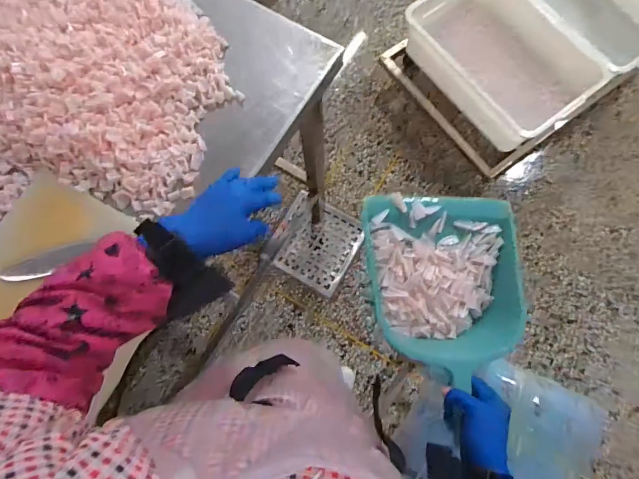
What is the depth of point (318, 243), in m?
1.408
